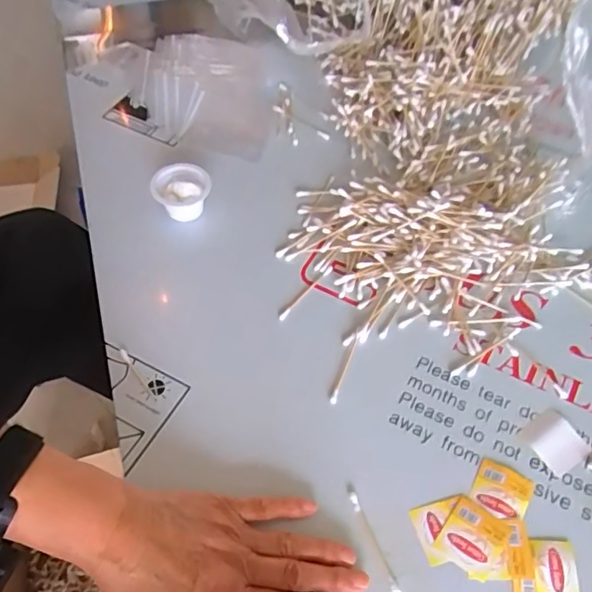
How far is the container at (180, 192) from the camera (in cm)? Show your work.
Edges: (149, 189), (210, 189)
Real size ≈ 5.8 cm
Size in the image = 210 - 149 = 61 px
Focal length ≈ 530 px
Depth = focal length × real size / size in the image = 530 × 5.8 / 61 = 50.4 cm
